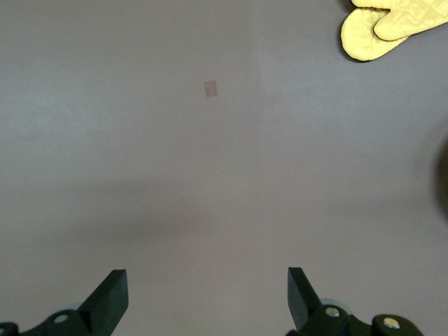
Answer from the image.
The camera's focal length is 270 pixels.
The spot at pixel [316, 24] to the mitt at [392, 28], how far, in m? 0.140
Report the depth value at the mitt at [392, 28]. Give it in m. 0.508
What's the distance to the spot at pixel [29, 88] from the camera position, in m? 0.542
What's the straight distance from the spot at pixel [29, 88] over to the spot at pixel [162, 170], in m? 0.312
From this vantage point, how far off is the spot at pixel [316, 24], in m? 0.522
